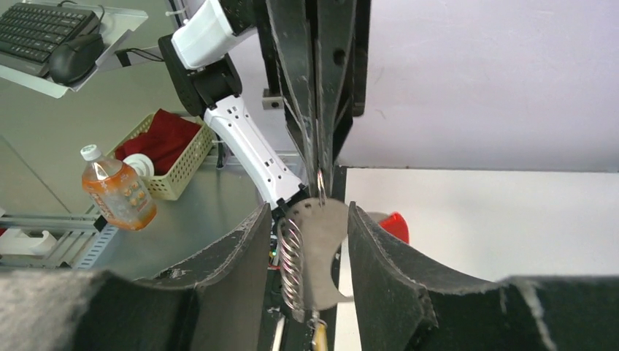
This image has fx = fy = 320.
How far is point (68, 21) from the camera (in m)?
0.540
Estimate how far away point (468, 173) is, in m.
0.744
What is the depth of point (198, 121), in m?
0.904
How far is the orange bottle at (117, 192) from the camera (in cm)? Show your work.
Actual span ≈ 19.7 cm
Opposite edges: (85, 147), (143, 227)
Span in the image = √((143 - 85)² + (227 - 147)²) = 99 px
Depth = focal length · actual span / span in the image = 320 · 19.7 / 99 = 63.7 cm
